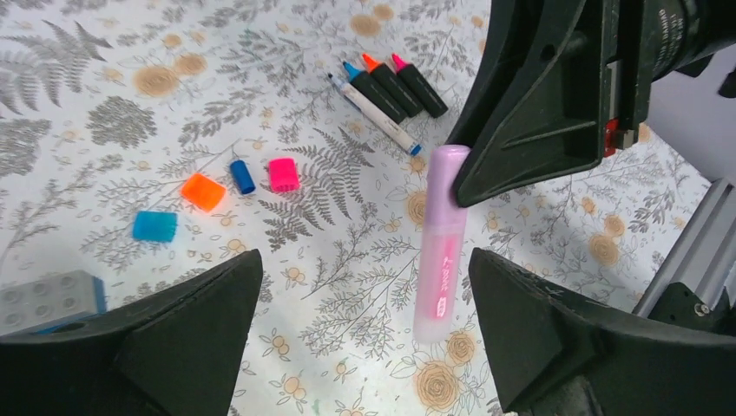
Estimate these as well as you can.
Along the gripper's forward direction, how far do the fingertips have left to the pink cap at (x=282, y=166) in mm?

189 millimeters

Where does the pink highlighter sit, left or right, with respect to the gripper?

Right

Which direction, left or right, aligns the end effector with the pink cap at (x=282, y=166)?

Left

